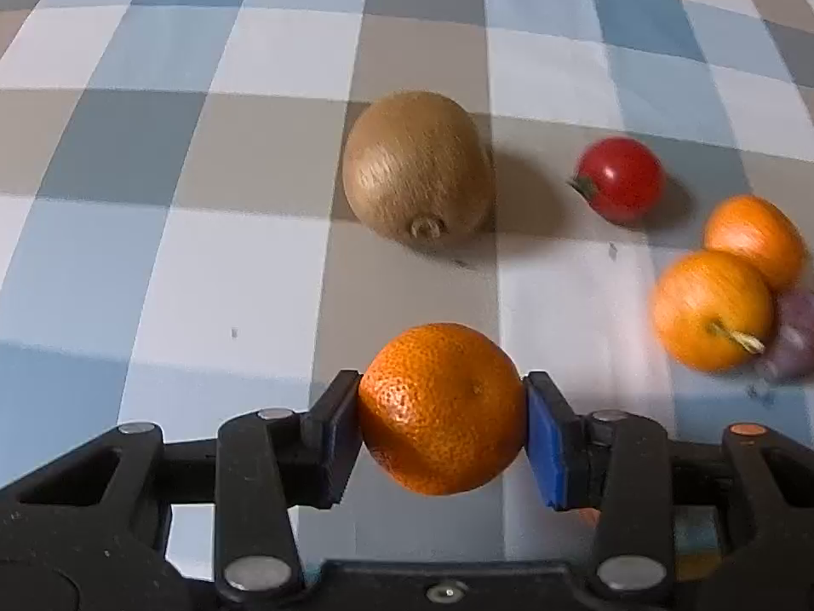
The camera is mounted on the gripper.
Question: Suppose a toss meant for the kiwi hit the tomato at (620, 176) instead. Did it go wide to the left or right of the target, as seen by the camera?
Answer: right

Question: Ignoring the half of the frame that the purple fruit at (809, 322) is missing from, which half remains to look at, left or right?
Answer: right

Question: Cutting the print down the middle and keeping only the right piece, would you still have most of the purple fruit at (809, 322)?
Answer: yes

Question: To place a cup beside the tomato at (620, 176) on the side away from the kiwi, should it go right or left of the tomato at (620, 176) in the image?
Answer: right

